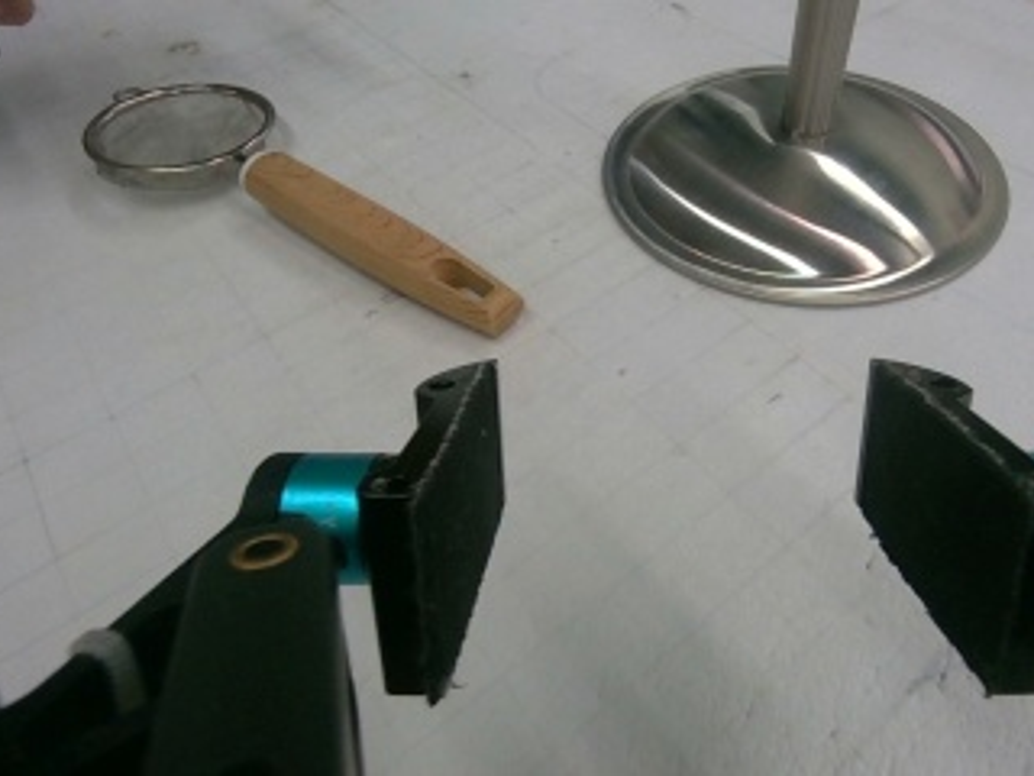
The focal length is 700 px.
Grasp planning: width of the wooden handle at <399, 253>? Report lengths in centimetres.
About 2.0 cm.
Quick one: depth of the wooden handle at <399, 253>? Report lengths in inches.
About 8.8 in.
